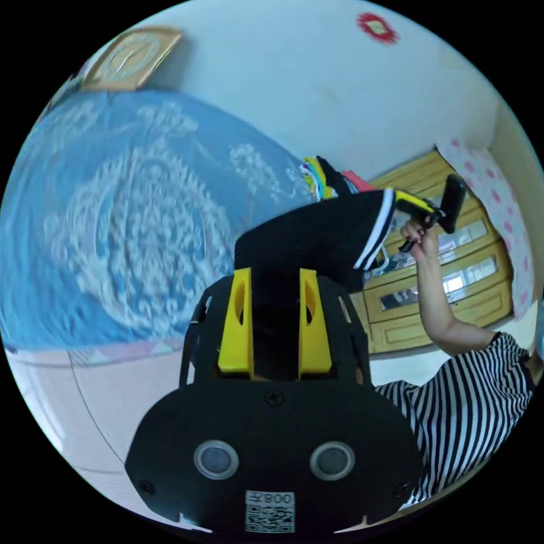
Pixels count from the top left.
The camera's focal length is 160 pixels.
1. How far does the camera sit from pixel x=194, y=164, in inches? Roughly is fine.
15 in
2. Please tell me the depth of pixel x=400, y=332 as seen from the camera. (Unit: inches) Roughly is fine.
52 in
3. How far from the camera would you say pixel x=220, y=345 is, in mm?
69 mm
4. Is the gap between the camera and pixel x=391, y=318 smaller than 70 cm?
nope
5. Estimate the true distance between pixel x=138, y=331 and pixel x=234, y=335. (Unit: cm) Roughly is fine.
23 cm
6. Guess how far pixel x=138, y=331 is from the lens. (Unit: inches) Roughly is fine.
7 in
